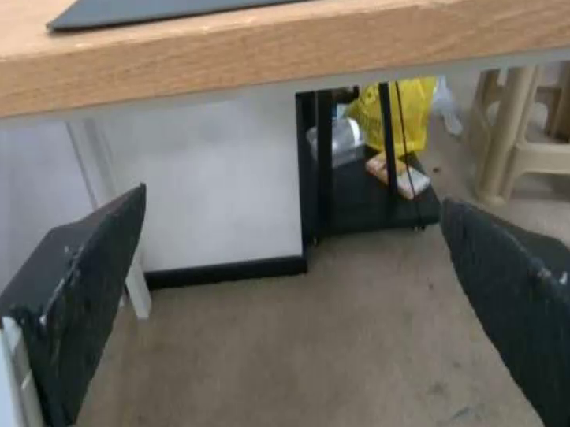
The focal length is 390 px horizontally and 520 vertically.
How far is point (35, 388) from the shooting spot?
0.243 feet

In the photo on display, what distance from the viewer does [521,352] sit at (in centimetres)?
9.5

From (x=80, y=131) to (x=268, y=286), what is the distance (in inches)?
23.38

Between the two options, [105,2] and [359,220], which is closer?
[105,2]

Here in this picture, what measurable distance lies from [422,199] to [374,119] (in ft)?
0.928

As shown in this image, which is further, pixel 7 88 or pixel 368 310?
pixel 368 310

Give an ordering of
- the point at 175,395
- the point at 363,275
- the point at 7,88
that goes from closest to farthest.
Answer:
1. the point at 7,88
2. the point at 175,395
3. the point at 363,275

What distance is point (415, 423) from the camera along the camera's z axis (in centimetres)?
85.3

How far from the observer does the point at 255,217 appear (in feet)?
3.528

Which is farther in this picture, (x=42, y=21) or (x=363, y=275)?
(x=363, y=275)

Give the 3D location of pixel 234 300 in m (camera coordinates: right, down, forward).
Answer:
(-0.148, 0.190, 1.116)

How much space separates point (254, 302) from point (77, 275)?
1.041 meters

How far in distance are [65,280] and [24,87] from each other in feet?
0.494

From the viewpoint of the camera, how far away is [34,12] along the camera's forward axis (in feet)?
0.778

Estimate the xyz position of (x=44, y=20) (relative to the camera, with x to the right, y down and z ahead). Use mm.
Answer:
(-144, -87, 220)

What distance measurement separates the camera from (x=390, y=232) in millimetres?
1258

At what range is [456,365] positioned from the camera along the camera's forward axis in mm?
936

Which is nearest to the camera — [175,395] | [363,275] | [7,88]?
[7,88]

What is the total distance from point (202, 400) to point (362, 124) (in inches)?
35.00

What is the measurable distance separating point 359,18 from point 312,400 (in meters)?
0.823

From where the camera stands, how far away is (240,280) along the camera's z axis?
1.164m

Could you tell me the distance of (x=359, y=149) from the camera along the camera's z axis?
1.374 metres

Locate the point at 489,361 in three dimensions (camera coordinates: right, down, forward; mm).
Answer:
(484, 263, 938)
